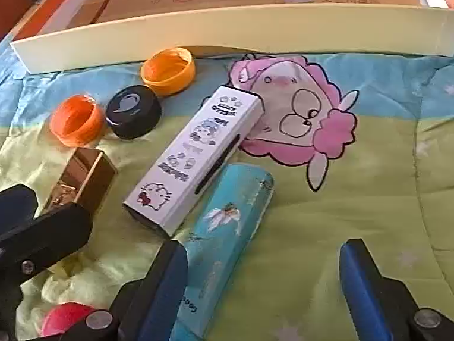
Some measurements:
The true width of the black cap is 1 inch.
